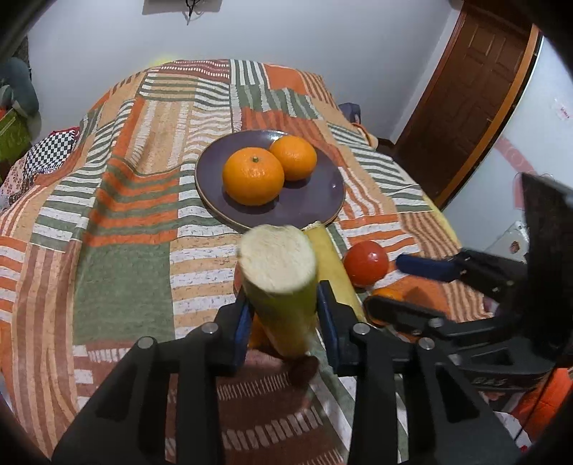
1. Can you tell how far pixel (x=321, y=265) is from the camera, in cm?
18.4 cm
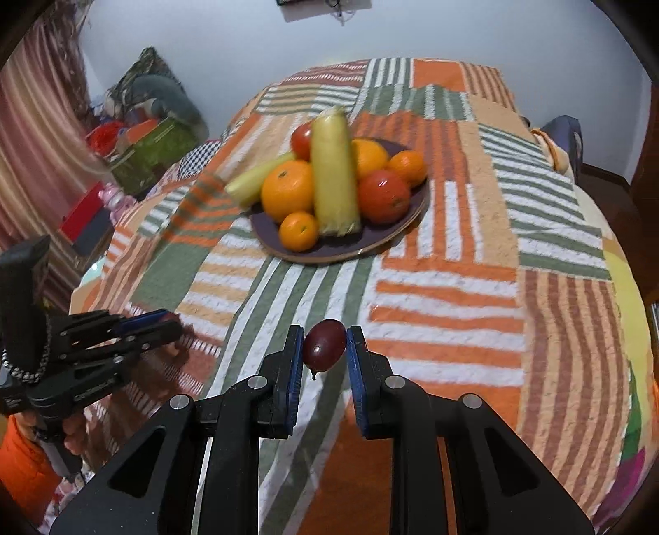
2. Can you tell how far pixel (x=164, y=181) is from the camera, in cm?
88.3 cm
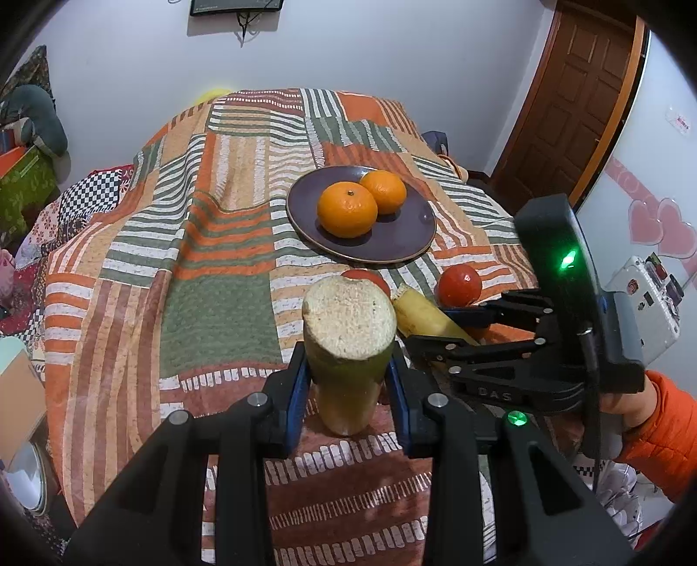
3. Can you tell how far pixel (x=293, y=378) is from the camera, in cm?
9.0 cm
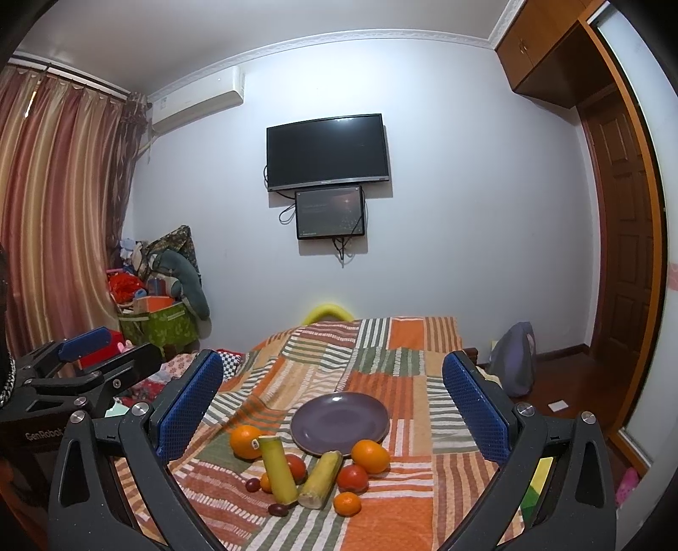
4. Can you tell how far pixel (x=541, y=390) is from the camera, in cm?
115.4 cm
